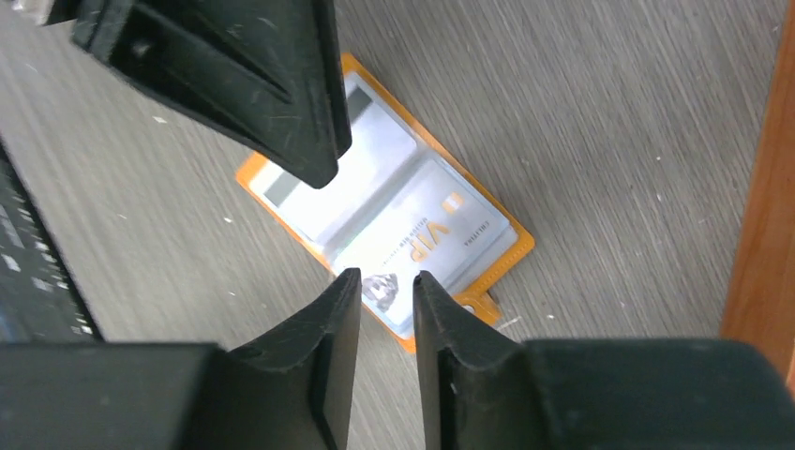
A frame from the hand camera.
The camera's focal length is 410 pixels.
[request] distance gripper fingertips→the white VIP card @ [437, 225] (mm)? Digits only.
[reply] 89
